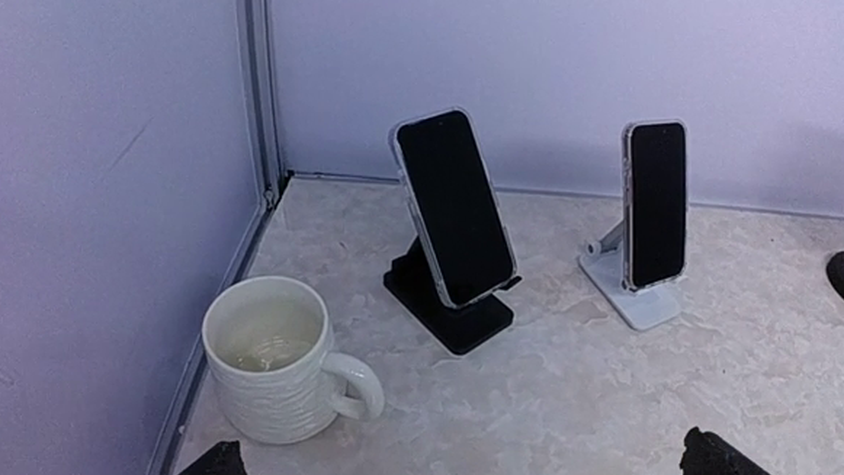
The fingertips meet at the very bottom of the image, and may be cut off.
1. I need the distance from the fingertips to the phone stand at (647,308). In m, please. Format: JSON
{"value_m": 0.42}
